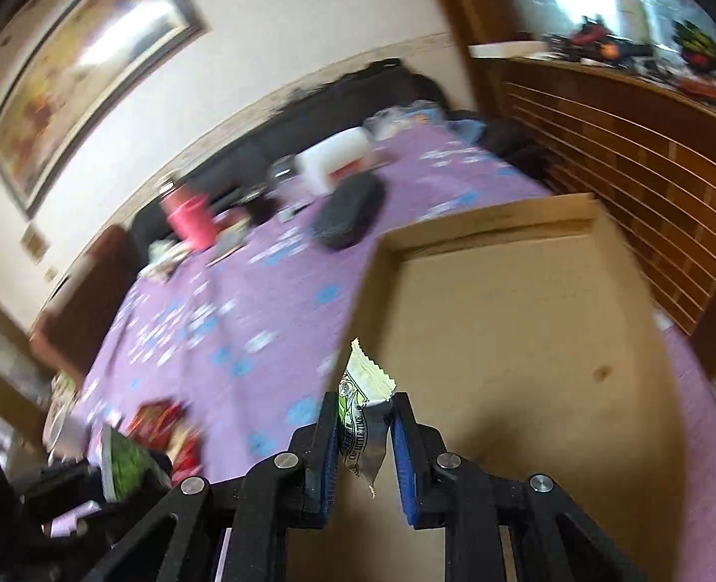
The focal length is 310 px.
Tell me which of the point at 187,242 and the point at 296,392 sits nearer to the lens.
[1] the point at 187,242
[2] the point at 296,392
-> 2
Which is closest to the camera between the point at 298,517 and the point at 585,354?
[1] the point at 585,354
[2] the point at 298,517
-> 2
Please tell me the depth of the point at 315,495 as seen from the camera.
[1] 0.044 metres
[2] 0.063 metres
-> 2
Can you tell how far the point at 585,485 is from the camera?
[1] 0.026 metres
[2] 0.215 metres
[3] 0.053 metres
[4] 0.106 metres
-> 4
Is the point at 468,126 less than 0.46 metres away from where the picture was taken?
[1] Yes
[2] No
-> 2
